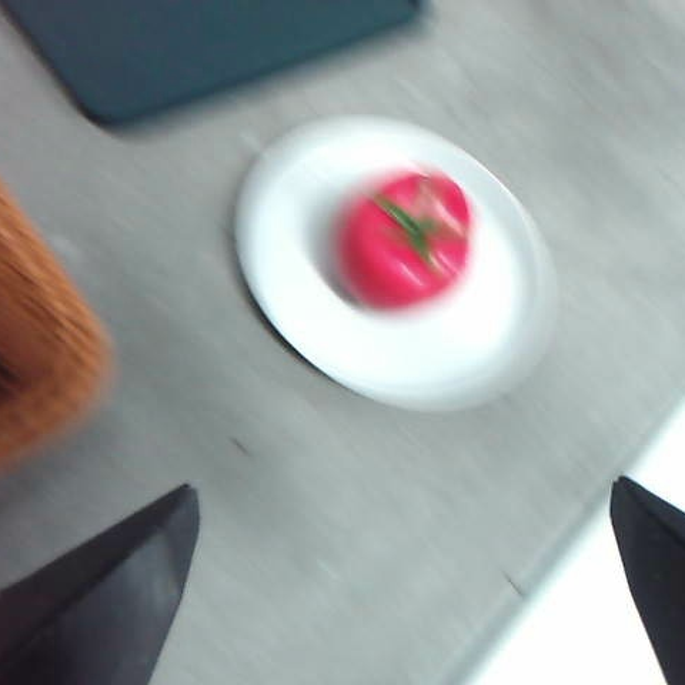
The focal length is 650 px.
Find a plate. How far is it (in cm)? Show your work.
Position in the image: (490, 333)
Edge pixels: (264, 151), (526, 376)
Size in the image = √((526 − 264)² + (376 − 151)²) = 345 px
Real size ≈ 21.0 cm
Depth = focal length × real size ÷ size in the image = 650 × 21.0 ÷ 345 = 39.6 cm
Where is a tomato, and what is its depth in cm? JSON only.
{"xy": [404, 237], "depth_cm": 35.3}
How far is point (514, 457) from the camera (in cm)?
37.1
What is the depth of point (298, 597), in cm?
30.2
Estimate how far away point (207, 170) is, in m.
0.374
